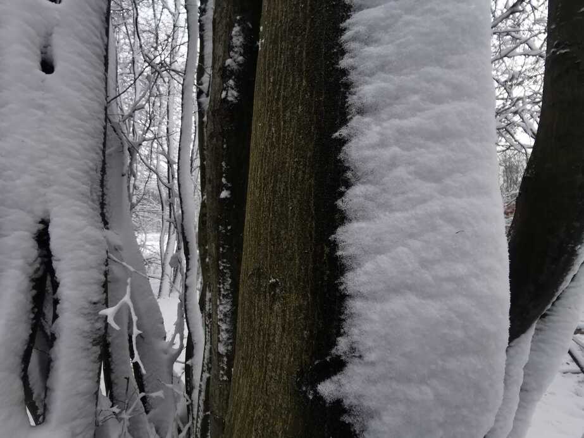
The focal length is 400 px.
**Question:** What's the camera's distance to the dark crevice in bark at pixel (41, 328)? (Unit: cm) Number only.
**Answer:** 55.1

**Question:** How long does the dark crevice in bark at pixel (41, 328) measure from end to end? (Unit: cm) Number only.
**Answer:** 27.0

